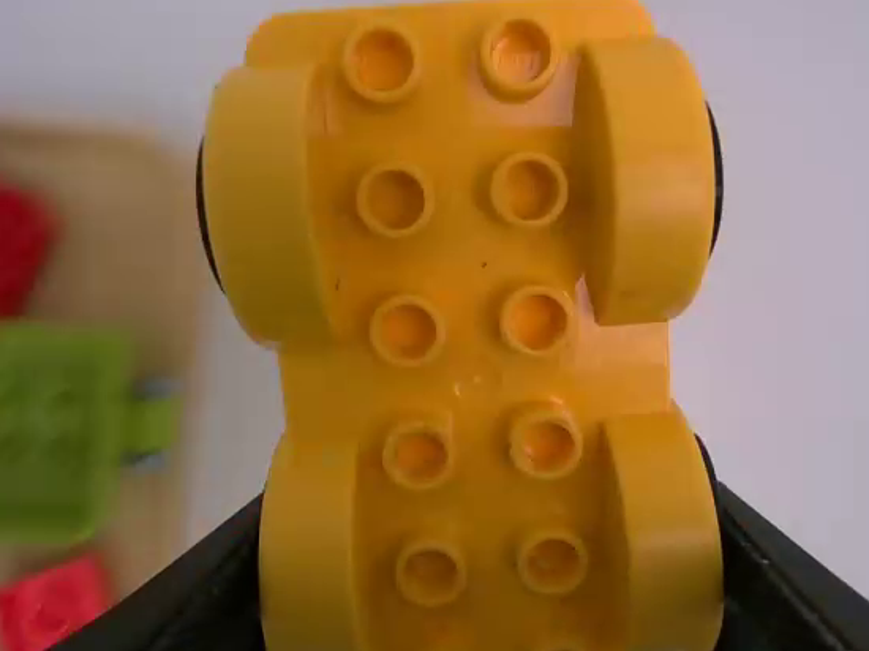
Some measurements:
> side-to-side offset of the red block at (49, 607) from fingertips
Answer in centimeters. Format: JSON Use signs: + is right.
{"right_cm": -15.0}
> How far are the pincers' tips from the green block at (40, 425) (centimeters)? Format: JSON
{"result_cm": 17.5}
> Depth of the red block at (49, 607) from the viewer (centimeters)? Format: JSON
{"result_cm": 20.9}
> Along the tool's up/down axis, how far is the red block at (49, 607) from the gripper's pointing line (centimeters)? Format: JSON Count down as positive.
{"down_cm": 11.5}
